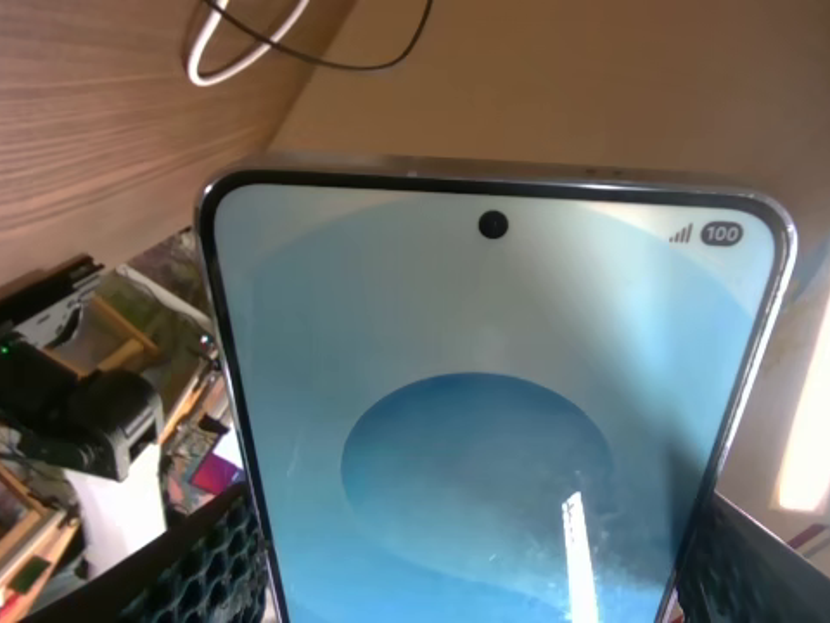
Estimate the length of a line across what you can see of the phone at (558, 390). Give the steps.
Actual span: about 7.1 cm
Endpoints: (232, 390), (747, 390)
Span in pixels = 747 - 232 = 515 px
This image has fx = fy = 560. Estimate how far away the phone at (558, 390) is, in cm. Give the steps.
Depth = focal length * actual span / span in pixels = 560 * 7.1 / 515 = 7.7 cm
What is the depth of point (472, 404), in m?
0.077
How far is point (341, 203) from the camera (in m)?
0.065
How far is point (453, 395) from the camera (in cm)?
7.7
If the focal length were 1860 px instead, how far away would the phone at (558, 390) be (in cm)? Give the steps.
Depth = focal length * actual span / span in pixels = 1860 * 7.1 / 515 = 25.6 cm
